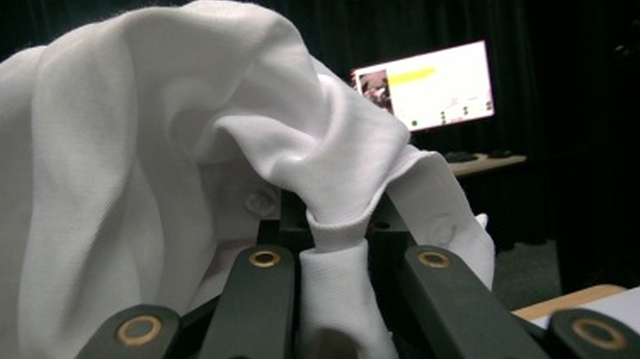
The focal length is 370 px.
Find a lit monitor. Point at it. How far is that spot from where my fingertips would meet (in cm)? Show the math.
Where the fingertips would meet: at (322, 208), depth: about 11.4 cm
Lit monitor: at (431, 85), depth: about 175.5 cm
Forward = object depth - fingertip depth = 175.5 - 11.4 = 164.1 cm
Right of the fingertips: about 65.8 cm
Down from the fingertips: about -47.6 cm
Total distance = sqrt(forward^2 + right^2 + down^2) = sqrt(164.1^2 + 65.8^2 + (-47.6)^2) = 183.1 cm
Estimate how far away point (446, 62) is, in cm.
172.2
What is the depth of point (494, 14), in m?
2.143
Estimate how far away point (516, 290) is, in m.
1.930
